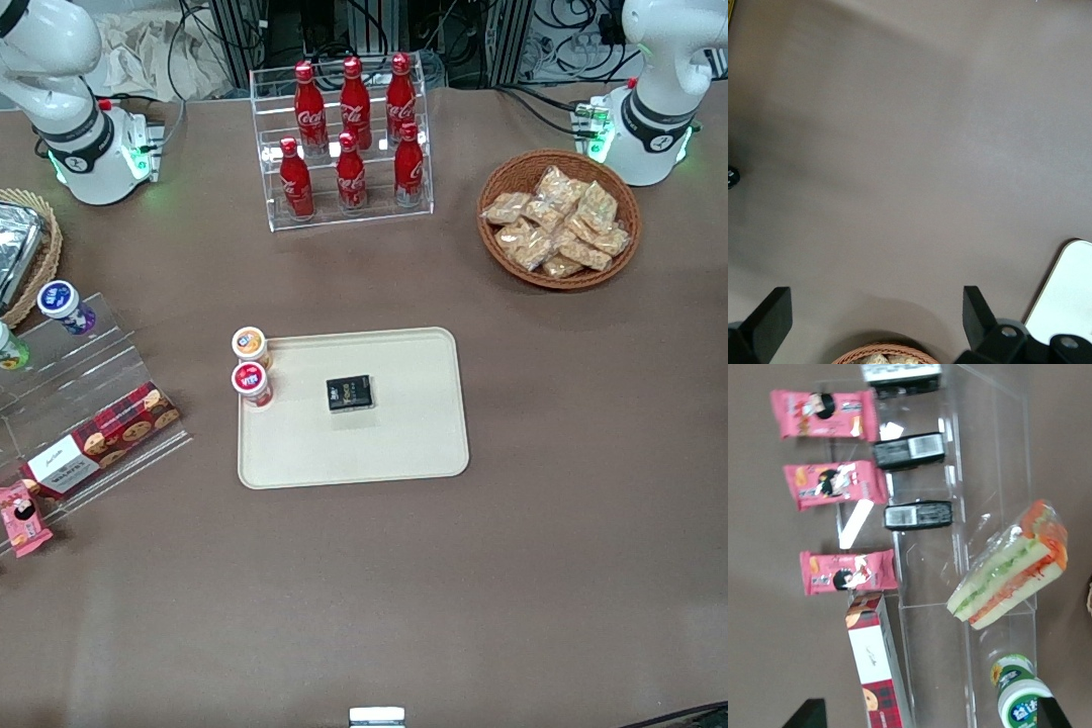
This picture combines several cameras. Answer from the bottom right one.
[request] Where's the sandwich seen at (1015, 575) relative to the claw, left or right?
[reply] right
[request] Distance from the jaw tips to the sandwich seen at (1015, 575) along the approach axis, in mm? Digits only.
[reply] 158
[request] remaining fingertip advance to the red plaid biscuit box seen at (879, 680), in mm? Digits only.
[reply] 286
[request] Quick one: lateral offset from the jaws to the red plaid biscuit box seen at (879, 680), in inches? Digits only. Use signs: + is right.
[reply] -3.6
